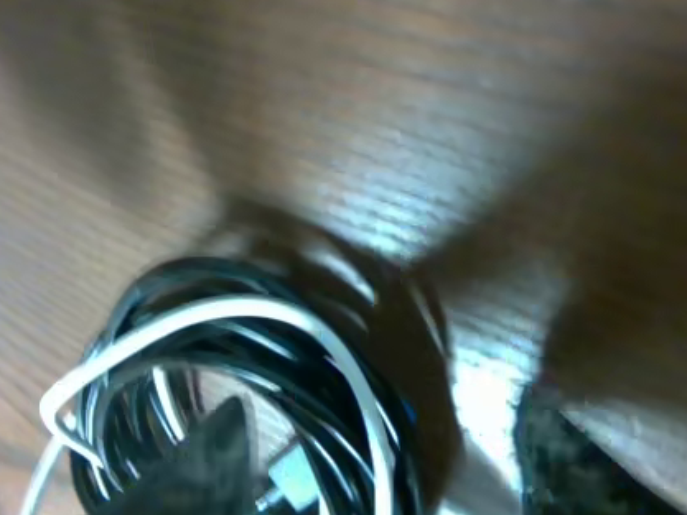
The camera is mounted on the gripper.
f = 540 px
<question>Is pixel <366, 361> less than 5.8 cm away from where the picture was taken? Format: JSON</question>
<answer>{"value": false}</answer>
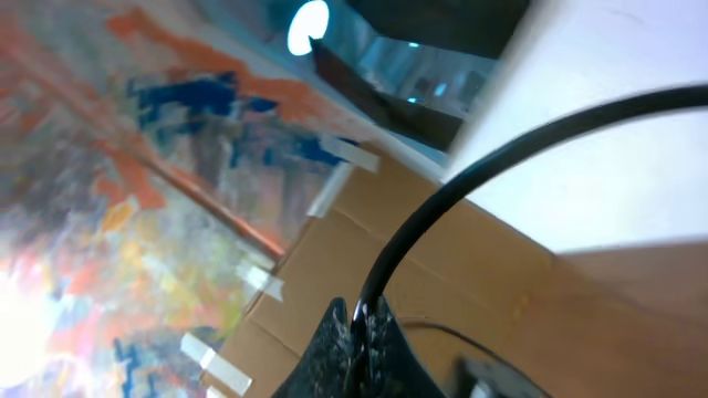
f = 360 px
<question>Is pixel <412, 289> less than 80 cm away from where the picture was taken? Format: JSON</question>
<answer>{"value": false}</answer>
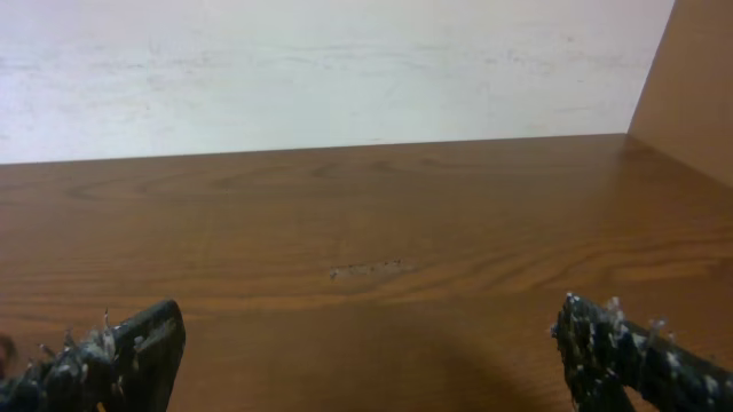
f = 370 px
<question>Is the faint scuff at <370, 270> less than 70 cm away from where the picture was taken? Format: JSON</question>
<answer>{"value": true}</answer>
